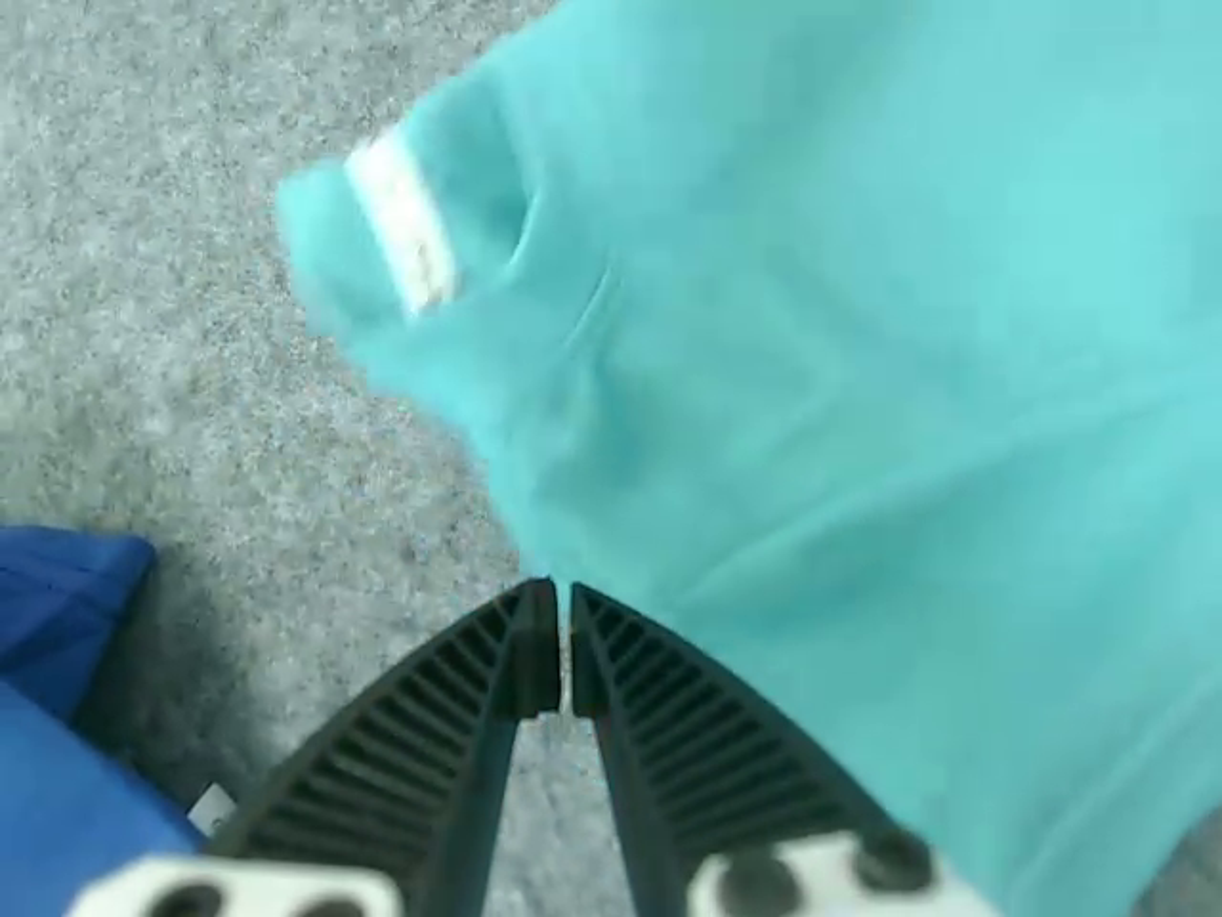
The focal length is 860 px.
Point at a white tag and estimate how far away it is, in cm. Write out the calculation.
Position in the image: (405, 228)
Endpoints: (373, 233), (436, 206)
Size in the image = √((436 - 373)² + (233 - 206)²) = 69 px
Real size ≈ 1.5 cm
Distance = focal length · real size / size in the image = 860 · 1.5 / 69 = 18.7 cm
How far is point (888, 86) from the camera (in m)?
0.16
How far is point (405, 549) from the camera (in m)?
0.19
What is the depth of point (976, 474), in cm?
15.6
